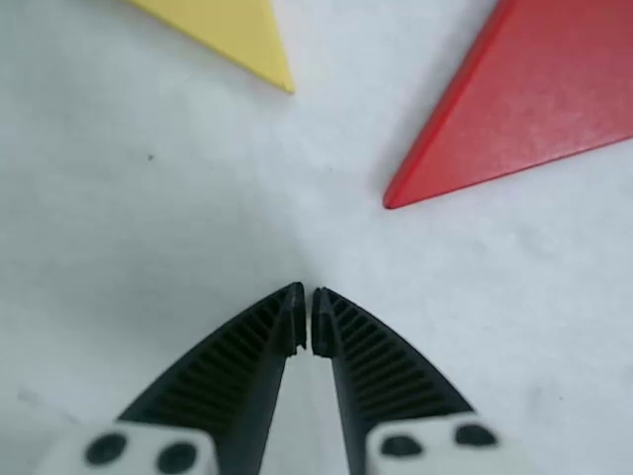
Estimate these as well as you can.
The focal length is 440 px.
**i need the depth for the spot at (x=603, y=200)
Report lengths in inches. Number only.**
4.5

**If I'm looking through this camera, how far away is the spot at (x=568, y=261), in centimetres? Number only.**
12.0

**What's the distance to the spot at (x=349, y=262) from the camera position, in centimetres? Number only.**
12.0

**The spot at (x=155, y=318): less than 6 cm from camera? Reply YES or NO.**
NO.

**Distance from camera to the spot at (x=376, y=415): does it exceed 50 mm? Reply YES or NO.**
YES.

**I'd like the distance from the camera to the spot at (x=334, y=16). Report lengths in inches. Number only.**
3.9

